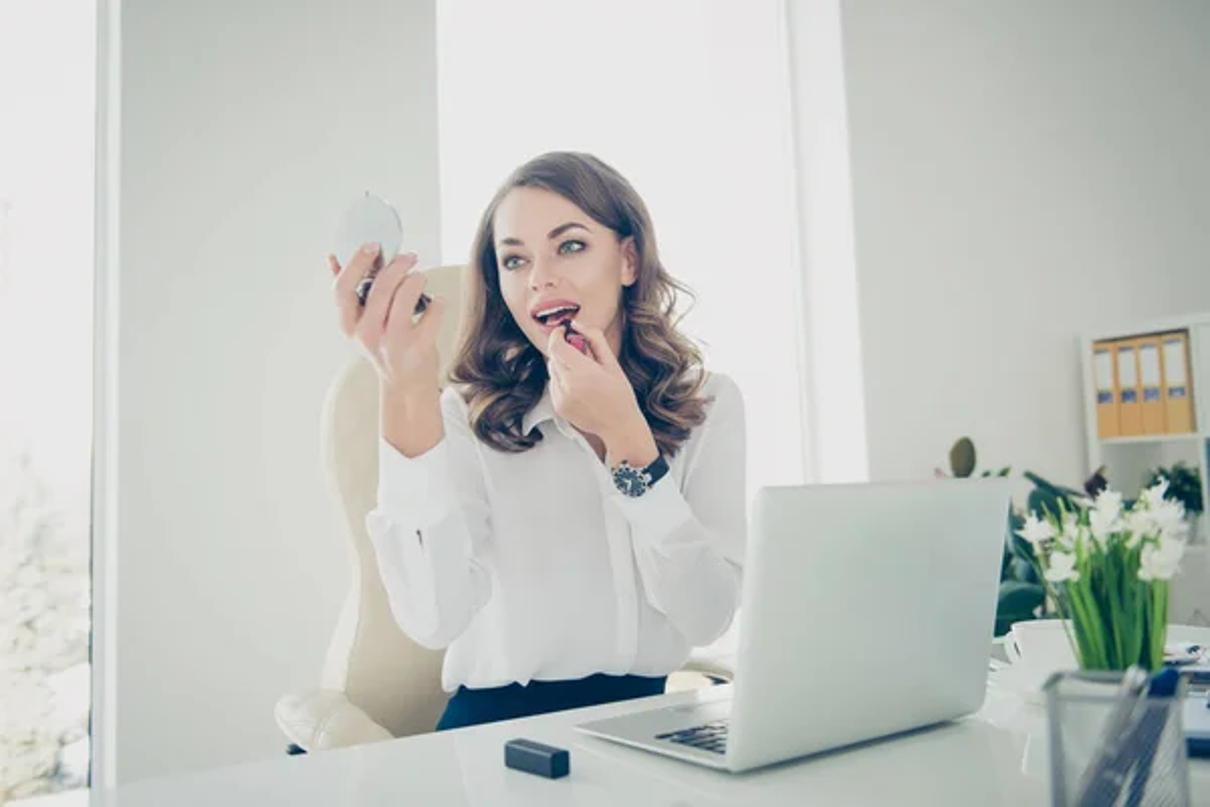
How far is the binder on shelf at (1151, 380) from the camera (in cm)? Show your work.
Edges: (1148, 339), (1154, 435)
Real span ≈ 31.8 cm
Span in pixels = √((1154 − 1148)² + (435 − 339)²) = 96 px
Focal length ≈ 960 px
Distance = focal length × real span ÷ span in pixels = 960 × 31.8 ÷ 96 = 318.0 cm
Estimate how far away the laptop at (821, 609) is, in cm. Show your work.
Edges: (578, 725), (974, 711)
Real span ≈ 29.8 cm
Span in pixels = √((974 − 578)² + (725 − 711)²) = 396 px
Distance = focal length × real span ÷ span in pixels = 960 × 29.8 ÷ 396 = 72.2 cm
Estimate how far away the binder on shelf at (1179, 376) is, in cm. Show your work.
Edges: (1175, 331), (1182, 434)
Real span ≈ 33.1 cm
Span in pixels = √((1182 − 1175)² + (434 − 331)²) = 103 px
Distance = focal length × real span ÷ span in pixels = 960 × 33.1 ÷ 103 = 308.5 cm
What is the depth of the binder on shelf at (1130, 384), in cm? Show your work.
Edges: (1126, 345), (1130, 436)
Real span ≈ 31.2 cm
Span in pixels = √((1130 − 1126)² + (436 − 345)²) = 91 px
Distance = focal length × real span ÷ span in pixels = 960 × 31.2 ÷ 91 = 329.1 cm
